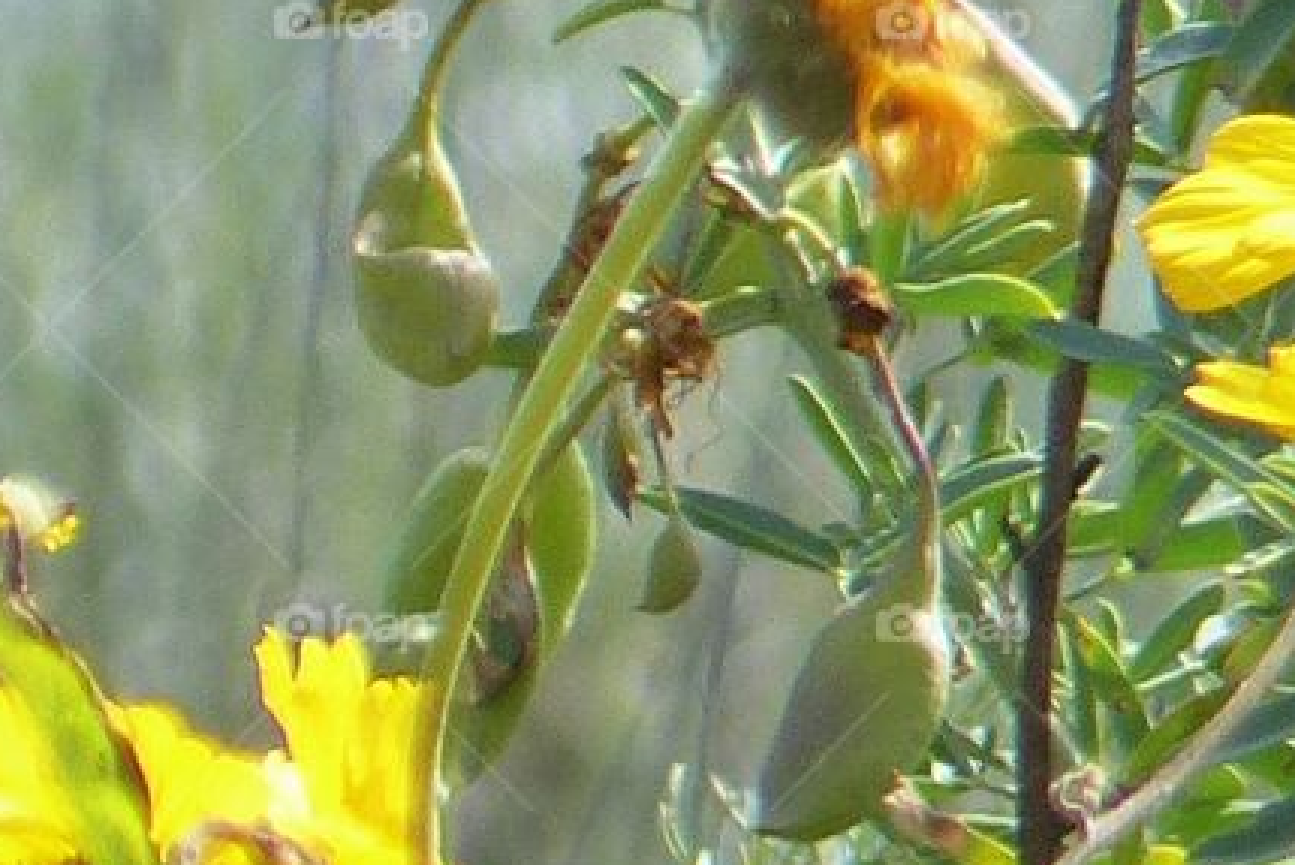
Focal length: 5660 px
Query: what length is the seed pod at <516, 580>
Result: Around 3.7 cm, longest side.
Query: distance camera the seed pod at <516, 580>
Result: 64.7 cm, roughly.
